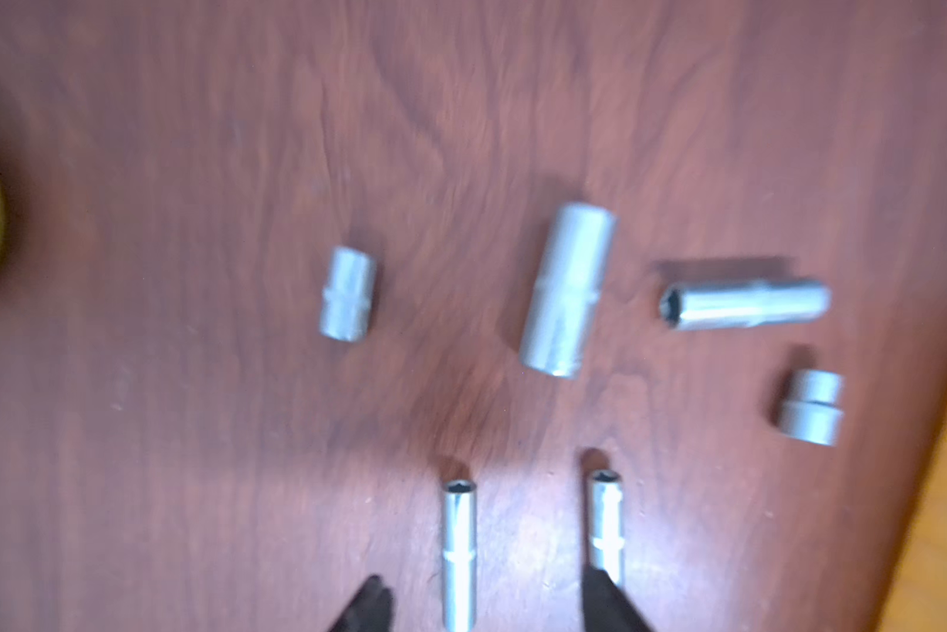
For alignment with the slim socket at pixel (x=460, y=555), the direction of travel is left.
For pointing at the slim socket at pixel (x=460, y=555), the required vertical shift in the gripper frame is down.
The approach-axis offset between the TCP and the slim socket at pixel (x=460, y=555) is 28 millimetres.
